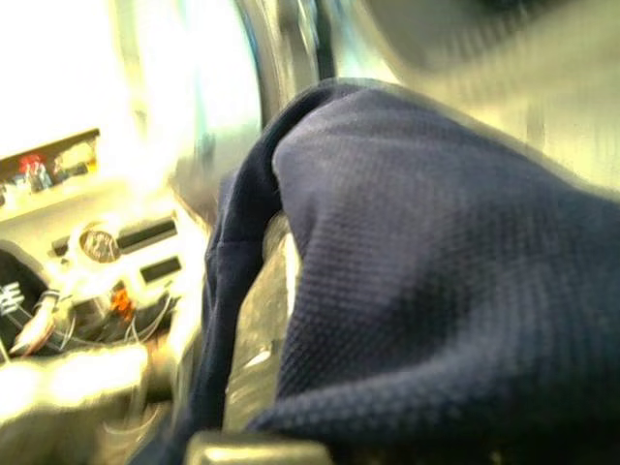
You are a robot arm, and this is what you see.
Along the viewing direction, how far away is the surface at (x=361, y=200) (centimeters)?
Approximately 8.2 cm.

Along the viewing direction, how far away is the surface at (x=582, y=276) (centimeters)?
6.6 cm from the camera.

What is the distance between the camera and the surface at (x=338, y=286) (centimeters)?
7.6 cm from the camera.

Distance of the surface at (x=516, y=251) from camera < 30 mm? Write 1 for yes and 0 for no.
0

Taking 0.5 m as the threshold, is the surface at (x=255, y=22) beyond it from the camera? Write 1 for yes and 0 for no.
0

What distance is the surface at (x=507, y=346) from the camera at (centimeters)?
6.1 cm or so.

